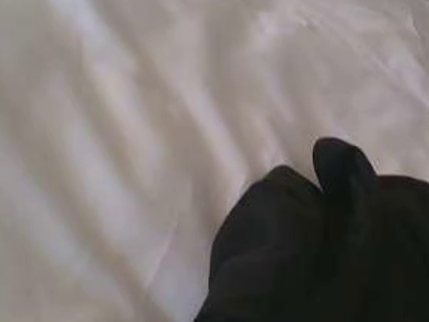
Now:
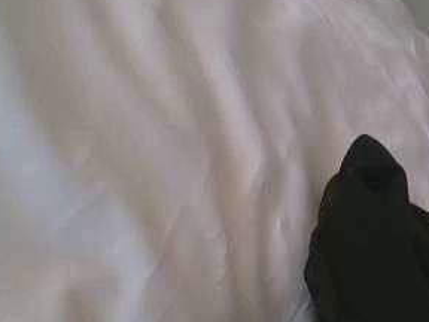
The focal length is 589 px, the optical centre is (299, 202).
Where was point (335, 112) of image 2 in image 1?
[319, 112]
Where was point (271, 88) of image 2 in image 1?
[252, 108]
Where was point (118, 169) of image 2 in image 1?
[118, 211]
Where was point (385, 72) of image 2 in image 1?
[375, 57]
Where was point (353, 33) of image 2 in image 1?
[339, 29]
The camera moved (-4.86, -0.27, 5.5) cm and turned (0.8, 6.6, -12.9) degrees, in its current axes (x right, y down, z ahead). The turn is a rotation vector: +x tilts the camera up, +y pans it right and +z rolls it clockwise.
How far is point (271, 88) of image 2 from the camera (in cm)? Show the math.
Same point in image 1: (252, 108)
Lens distortion: small
With the camera's turn undone = (252, 108) rotated by (-0.8, -6.6, 12.9) degrees = (205, 99)
Disparity in x = 205 − 271 = -66 px
Pixels from centre = 205 − 299 = -94 px
Depth = (focal length × move right − pixels from centre × move ahead) / disparity = (589 × (-4.86) − (-94) × 5.5) / (-66) = (-2862.54 − (-517)) / (-66) = -2345.54 / (-66) = 35.5 cm
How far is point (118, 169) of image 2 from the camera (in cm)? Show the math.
Same point in image 1: (118, 211)
Lens distortion: small
With the camera's turn undone = (118, 211) rotated by (-0.8, -6.6, 12.9) degrees = (43, 169)
Disparity in x = 43 − 118 = -75 px
Pixels from centre = 43 − 299 = -256 px
Depth = (focal length × move right − pixels from centre × move ahead) / disparity = (589 × (-4.86) − (-256) × 5.5) / (-75) = (-2862.54 − (-1408)) / (-75) = -1454.54 / (-75) = 19.4 cm
